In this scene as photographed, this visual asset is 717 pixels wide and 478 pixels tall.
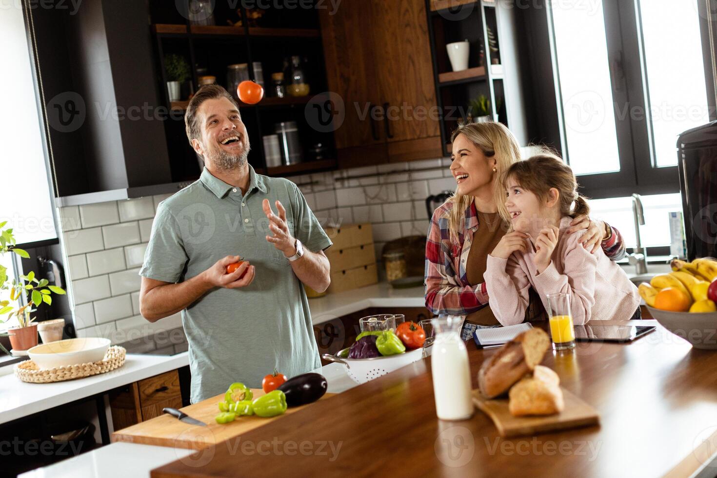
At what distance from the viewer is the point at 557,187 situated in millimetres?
2242

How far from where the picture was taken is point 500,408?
132cm

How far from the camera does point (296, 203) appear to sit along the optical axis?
2.53 meters

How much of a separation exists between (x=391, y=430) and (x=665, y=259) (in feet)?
9.30

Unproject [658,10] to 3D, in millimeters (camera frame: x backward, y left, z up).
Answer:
(-3701, -1514, 1150)

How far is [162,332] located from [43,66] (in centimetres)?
134

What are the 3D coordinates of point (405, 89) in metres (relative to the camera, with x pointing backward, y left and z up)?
(-4.08, -0.26, 0.83)

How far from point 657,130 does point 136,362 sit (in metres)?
2.80

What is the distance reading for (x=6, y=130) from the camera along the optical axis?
10.7 ft

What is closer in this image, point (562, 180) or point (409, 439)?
point (409, 439)

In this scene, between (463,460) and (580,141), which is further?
(580,141)

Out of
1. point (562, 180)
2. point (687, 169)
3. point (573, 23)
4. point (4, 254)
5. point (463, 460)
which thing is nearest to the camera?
point (463, 460)

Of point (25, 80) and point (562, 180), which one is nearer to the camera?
point (562, 180)

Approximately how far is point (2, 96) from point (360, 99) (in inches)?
74.9

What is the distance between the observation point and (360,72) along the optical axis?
4250mm

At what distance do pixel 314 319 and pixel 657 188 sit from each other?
1901 mm

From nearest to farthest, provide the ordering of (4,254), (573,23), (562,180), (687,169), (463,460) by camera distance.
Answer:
(463,460) < (562,180) < (687,169) < (4,254) < (573,23)

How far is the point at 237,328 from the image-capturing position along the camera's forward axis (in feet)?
7.64

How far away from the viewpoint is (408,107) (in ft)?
13.4

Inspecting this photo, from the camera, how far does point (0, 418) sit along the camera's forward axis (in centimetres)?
240

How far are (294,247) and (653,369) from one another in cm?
108

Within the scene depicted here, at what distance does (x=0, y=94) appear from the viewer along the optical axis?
3.25 meters

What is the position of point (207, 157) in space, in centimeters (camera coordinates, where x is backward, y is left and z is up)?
(-242, 50, 27)
